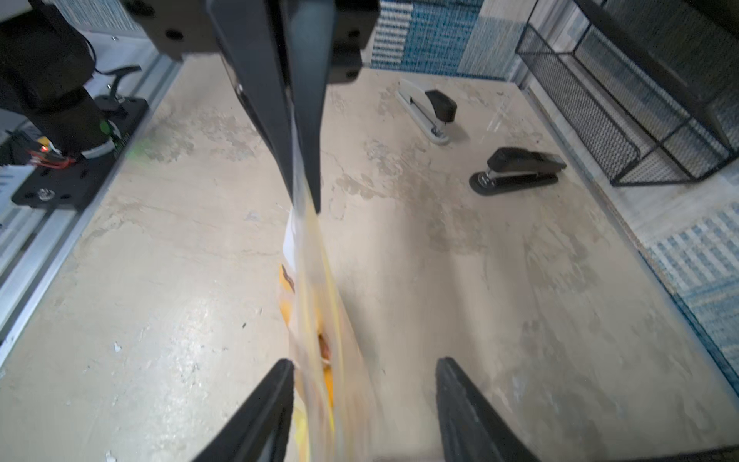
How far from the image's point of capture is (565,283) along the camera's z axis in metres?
0.335

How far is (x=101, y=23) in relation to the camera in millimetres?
513

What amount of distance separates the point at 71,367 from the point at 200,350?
103 millimetres

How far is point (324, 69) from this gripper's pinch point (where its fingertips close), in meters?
0.117

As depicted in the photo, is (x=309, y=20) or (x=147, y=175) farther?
(x=147, y=175)

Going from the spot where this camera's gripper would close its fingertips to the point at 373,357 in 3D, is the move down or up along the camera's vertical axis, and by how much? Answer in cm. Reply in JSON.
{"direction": "down", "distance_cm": 6.9}

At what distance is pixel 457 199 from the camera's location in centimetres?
39.1

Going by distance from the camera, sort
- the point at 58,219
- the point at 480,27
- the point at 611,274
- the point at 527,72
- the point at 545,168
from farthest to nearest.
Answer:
1. the point at 527,72
2. the point at 480,27
3. the point at 545,168
4. the point at 611,274
5. the point at 58,219

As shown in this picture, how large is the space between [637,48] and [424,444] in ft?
1.952

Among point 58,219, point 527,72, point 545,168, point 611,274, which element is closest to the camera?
point 58,219

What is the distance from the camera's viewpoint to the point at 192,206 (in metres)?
0.327

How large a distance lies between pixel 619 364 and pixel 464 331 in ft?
0.579

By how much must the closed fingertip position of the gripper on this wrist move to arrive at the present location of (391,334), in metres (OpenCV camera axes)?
(0.026, 0.053, 0.180)

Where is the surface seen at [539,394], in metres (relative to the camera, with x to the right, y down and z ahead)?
(0.175, 0.156, 0.262)

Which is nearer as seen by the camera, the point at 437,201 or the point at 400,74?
the point at 437,201

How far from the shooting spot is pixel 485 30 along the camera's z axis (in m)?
0.568

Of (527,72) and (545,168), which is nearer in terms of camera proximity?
(545,168)

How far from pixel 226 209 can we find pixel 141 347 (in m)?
0.158

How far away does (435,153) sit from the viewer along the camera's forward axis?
442mm

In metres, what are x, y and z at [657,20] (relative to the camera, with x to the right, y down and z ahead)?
(0.427, -0.285, 0.379)

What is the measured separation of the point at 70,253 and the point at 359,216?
320 mm

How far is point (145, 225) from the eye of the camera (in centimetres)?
30.7

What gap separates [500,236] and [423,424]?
243 millimetres

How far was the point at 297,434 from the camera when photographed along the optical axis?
22.1 centimetres

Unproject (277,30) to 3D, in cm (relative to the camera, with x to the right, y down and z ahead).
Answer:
(-3.5, -7.4, 10.4)

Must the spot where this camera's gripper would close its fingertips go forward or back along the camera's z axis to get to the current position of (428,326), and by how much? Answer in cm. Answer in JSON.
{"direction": "forward", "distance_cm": 18.9}

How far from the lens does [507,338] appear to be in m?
0.288
